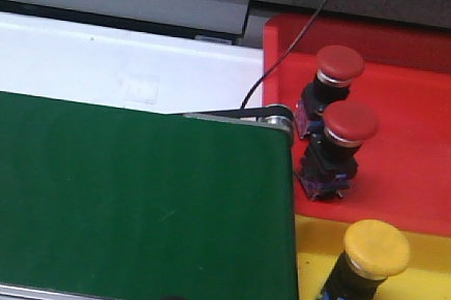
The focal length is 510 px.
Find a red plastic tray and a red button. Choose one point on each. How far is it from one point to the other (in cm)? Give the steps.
Red plastic tray: at (421, 181), depth ≈ 42.6 cm
Red button: at (340, 62), depth ≈ 39.4 cm
Difference across the image ≈ 11.9 cm
Depth difference = 42.6 - 39.4 = 3.2 cm
Distance = √(difference across the image² + depth difference²) = √(11.9² + 3.2²) = 12.3 cm
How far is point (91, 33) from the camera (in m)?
0.530
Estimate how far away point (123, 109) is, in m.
0.361
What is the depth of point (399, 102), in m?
0.485
